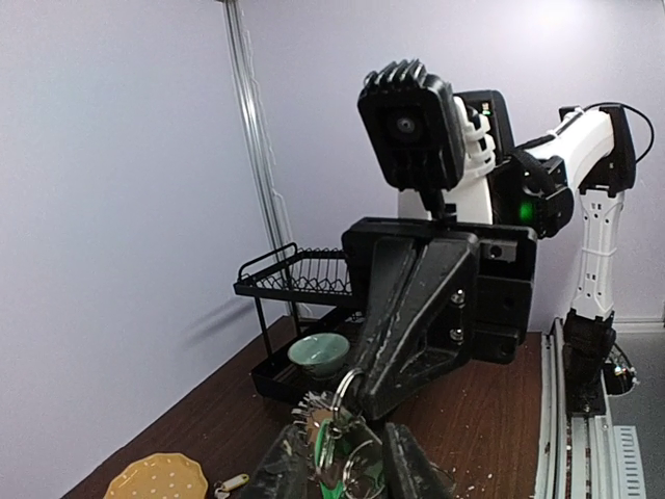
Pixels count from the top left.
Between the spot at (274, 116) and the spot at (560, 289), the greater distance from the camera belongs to the spot at (274, 116).
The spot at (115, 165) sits 568 mm from the camera.
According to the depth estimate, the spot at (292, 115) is 841 mm from the camera.
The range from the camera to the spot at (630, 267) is 574 mm.
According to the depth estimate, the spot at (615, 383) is 466 mm from the camera.
